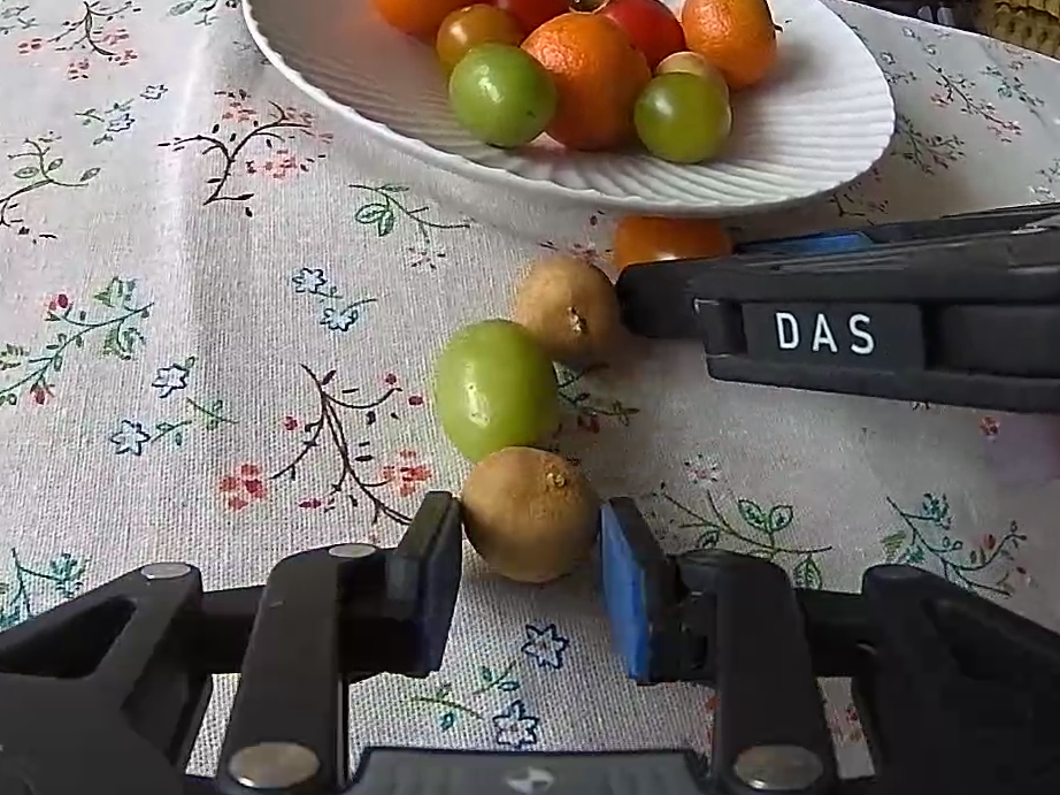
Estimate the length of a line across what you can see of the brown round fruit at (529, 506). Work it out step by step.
Physical size ≈ 2.4 cm
Edge pixels: (529, 448), (529, 583)
Apparent size = 583 − 448 = 135 px
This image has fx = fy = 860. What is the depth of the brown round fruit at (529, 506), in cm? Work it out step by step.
Distance from the camera = focal length × physical size ÷ apparent size = 860 × 2.4 ÷ 135 = 15.3 cm
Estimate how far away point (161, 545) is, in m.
0.15
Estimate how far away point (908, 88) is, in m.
0.35
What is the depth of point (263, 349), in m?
0.19
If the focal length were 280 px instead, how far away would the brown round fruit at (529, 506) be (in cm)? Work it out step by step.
Distance from the camera = focal length × physical size ÷ apparent size = 280 × 2.4 ÷ 135 = 5.0 cm
